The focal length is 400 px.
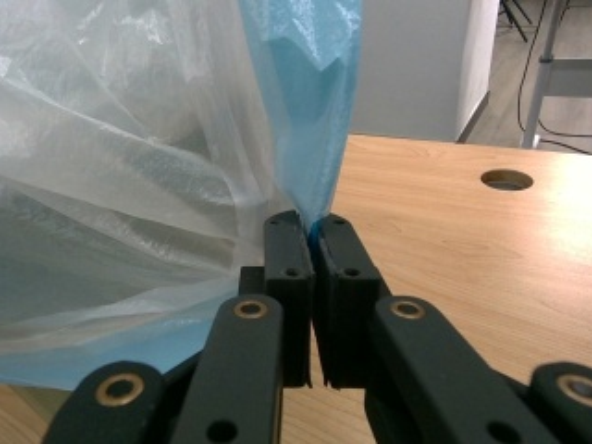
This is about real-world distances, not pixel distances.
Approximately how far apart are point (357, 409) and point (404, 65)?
172.0 centimetres

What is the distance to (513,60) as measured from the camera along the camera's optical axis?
9.688 feet

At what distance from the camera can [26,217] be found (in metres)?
0.13

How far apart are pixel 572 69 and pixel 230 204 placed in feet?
6.10

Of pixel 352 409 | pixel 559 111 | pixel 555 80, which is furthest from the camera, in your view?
pixel 559 111

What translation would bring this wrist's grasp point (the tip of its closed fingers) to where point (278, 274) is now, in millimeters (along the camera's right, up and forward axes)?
(-5, -4, -35)

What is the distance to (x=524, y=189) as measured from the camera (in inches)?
16.60

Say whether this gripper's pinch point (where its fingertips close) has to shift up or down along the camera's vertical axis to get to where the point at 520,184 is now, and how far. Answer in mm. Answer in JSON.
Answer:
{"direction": "up", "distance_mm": 46}

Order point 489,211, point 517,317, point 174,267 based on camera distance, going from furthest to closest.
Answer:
point 489,211, point 517,317, point 174,267

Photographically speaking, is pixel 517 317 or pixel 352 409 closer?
pixel 352 409

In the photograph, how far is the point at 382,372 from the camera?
69 mm

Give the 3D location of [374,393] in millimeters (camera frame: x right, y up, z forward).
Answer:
(14, -30, 72)

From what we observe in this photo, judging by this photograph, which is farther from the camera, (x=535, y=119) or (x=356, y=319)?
(x=535, y=119)

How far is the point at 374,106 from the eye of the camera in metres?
1.87

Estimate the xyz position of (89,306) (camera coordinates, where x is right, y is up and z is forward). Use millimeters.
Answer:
(-76, -31, 142)

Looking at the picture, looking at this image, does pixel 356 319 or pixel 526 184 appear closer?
pixel 356 319

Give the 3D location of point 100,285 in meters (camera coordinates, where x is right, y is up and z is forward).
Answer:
(-0.071, -0.023, 0.141)

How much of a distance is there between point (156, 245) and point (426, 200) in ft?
1.12

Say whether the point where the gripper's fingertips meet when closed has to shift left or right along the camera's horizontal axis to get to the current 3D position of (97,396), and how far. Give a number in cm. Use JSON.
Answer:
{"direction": "left", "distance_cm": 2.7}

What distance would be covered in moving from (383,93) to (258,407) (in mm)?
1907

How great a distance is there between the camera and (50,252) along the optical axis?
0.438 ft

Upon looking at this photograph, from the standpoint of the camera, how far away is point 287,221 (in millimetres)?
105

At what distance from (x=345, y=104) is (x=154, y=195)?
0.07m

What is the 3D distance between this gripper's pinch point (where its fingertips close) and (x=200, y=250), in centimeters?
4.2

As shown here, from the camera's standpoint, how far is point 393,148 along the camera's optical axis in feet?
1.77

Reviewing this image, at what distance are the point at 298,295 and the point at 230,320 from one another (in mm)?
17

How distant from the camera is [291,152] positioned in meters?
0.11
